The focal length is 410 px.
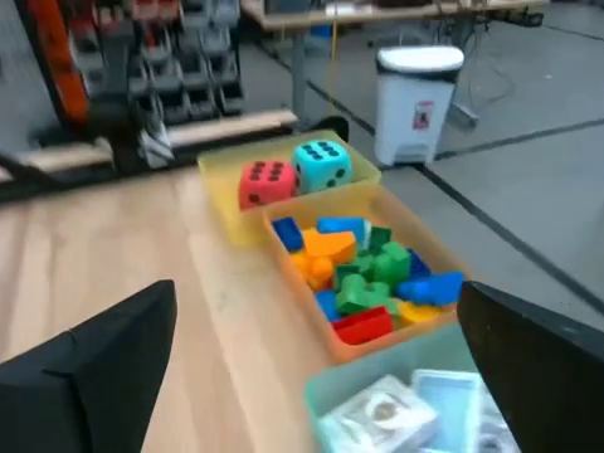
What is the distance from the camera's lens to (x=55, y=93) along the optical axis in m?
2.342

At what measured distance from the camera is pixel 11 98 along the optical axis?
9.458ft

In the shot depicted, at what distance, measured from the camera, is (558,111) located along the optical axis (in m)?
2.982

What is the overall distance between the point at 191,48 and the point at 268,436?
2190mm

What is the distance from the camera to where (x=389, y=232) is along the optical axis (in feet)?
1.916

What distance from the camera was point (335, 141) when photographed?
27.31 inches

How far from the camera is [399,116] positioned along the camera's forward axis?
2.189 metres

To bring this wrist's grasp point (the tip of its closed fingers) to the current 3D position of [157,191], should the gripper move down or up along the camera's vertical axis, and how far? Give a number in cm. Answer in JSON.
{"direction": "up", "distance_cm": 8.0}

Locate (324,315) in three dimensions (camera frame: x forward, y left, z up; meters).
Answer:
(0.412, -0.022, -0.089)

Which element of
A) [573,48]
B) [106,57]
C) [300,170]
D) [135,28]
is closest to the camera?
[300,170]

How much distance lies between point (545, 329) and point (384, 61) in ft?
7.233

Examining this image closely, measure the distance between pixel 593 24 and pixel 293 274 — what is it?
19.517 feet

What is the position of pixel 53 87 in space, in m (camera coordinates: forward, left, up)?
(2.312, 1.455, 0.814)

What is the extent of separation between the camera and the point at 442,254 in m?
0.512

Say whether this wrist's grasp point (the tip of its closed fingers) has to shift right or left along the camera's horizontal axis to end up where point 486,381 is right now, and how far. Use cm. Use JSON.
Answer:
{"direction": "right", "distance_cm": 3.7}

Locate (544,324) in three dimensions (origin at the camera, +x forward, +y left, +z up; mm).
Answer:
(81, -47, -19)

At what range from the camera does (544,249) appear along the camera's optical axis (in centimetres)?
182.4

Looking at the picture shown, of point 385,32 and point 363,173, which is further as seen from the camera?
point 385,32

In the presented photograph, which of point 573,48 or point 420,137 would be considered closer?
point 420,137

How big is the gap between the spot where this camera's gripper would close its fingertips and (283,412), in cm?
33.7

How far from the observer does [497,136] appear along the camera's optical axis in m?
2.692

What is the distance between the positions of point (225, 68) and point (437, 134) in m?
1.224

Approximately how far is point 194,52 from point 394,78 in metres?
1.064

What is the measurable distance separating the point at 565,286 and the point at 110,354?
193.0cm

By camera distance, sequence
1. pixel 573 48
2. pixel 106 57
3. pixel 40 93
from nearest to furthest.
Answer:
1. pixel 106 57
2. pixel 40 93
3. pixel 573 48

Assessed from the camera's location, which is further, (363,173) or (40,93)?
(40,93)

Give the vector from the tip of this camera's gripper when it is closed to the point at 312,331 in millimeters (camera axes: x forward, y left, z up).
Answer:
(369, -7, -104)
